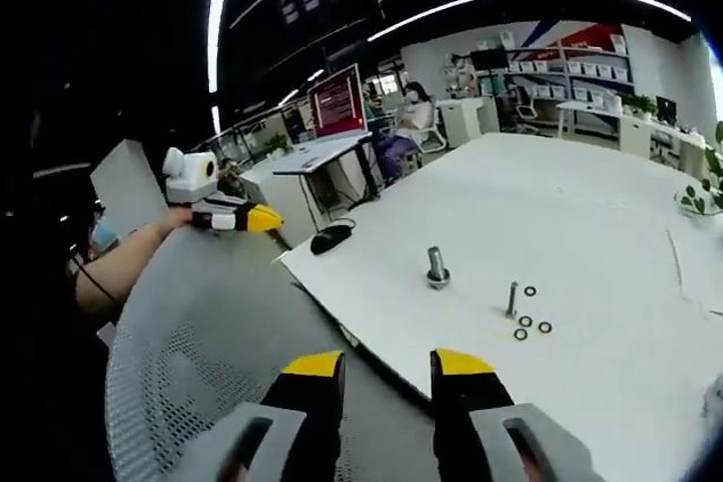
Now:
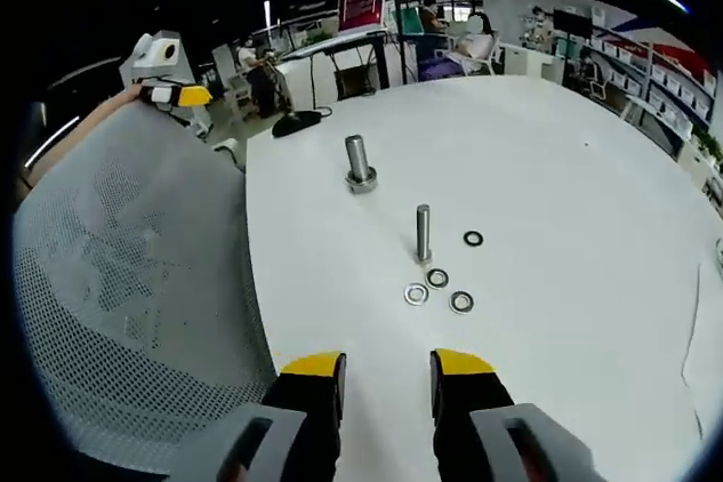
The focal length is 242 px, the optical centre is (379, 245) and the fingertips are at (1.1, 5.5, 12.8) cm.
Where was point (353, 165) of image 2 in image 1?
[433, 269]
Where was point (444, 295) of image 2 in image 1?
[534, 328]
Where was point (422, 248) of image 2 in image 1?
[511, 308]
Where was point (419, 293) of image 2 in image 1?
[521, 333]
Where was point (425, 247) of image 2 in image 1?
[513, 307]
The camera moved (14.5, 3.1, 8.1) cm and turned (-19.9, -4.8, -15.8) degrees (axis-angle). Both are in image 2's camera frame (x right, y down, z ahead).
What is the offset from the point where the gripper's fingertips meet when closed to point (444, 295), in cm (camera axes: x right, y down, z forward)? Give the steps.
Same point in image 1: (534, 328)
Lens distortion: too large to triangulate
Estimated depth: about 18.6 cm
Right of the camera: about 5.3 cm
Down from the camera: about 4.0 cm
From the fingertips = (right, down, depth) - fingertips = (5.3, 4.0, 18.6) - (1.1, 5.5, 12.8) = (4.2, -1.5, 5.8) cm
Would the fingertips close on that exact spot? no
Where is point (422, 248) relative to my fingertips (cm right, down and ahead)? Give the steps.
Same point in image 1: (511, 308)
Lens distortion: too large to triangulate
Estimated depth: about 19.5 cm
Right of the camera = (x - centre x) * depth / focal length = (422 - 379) * 19.5 / 242 = 3.5 cm
Down from the camera = (y - centre y) * depth / focal length = (248 - 245) * 19.5 / 242 = 0.2 cm
From the fingertips = (right, down, depth) - fingertips = (3.5, 0.2, 19.5) - (1.1, 5.5, 12.8) = (2.4, -5.3, 6.7) cm
Would the fingertips close on that exact spot? no
